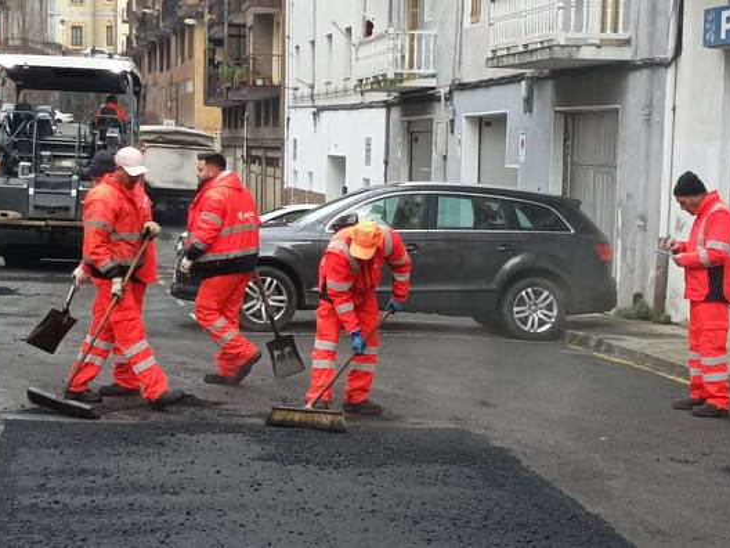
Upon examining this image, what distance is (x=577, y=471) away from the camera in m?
7.51

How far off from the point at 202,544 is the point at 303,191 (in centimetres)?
3323

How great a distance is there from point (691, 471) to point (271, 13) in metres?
37.6

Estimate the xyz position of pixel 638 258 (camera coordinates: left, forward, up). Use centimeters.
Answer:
(-350, 1727, 20)

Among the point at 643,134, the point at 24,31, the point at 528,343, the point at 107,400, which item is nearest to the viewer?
the point at 107,400

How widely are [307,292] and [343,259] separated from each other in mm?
4854

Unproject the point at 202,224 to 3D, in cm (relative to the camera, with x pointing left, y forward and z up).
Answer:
(118, 978, 36)

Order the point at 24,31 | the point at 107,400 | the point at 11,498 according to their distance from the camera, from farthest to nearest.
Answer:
the point at 24,31 → the point at 107,400 → the point at 11,498

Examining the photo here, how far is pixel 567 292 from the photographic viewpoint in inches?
560

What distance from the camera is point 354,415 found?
29.5 ft

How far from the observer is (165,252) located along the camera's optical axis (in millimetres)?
29009

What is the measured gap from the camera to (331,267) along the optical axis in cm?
887

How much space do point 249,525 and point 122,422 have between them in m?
2.45

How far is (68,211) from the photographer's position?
20056 millimetres

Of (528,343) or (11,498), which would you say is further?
(528,343)

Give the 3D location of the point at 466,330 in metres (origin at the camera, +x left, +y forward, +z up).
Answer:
(-1.13, 14.97, -0.62)

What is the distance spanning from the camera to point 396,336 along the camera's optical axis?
13.7 m

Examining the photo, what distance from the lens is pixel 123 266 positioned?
9.02m

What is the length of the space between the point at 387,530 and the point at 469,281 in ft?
25.9

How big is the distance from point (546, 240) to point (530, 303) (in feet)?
2.26

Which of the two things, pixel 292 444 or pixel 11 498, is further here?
pixel 292 444

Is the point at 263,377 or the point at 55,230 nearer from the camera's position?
the point at 263,377

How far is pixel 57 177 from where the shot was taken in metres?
20.3
